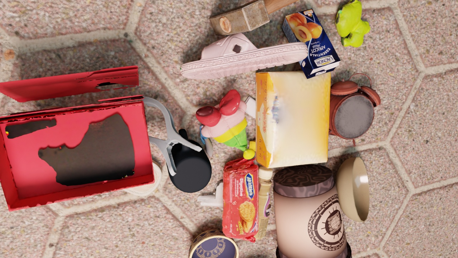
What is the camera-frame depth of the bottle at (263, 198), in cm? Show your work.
Edges: (264, 167), (260, 239)
Actual span across the line of sight ≈ 16.6 cm
Span in the image = sqrt((264 - 260)^2 + (239 - 167)^2) = 72 px
Focal length ≈ 330 px
Depth = focal length * actual span / span in the image = 330 * 16.6 / 72 = 76.1 cm
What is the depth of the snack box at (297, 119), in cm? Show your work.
Edges: (292, 71), (292, 166)
Actual span across the line of sight ≈ 19.7 cm
Span in the image = 166 - 71 = 95 px
Depth = focal length * actual span / span in the image = 330 * 19.7 / 95 = 68.4 cm
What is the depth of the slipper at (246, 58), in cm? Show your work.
Edges: (180, 68), (304, 43)
Actual span across the line of sight ≈ 23.4 cm
Span in the image = sqrt((304 - 180)^2 + (68 - 43)^2) = 126 px
Depth = focal length * actual span / span in the image = 330 * 23.4 / 126 = 61.3 cm
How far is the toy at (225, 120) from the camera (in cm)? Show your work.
Edges: (231, 89), (247, 159)
Actual span across the line of sight ≈ 14.6 cm
Span in the image = sqrt((247 - 231)^2 + (159 - 89)^2) = 72 px
Depth = focal length * actual span / span in the image = 330 * 14.6 / 72 = 66.9 cm
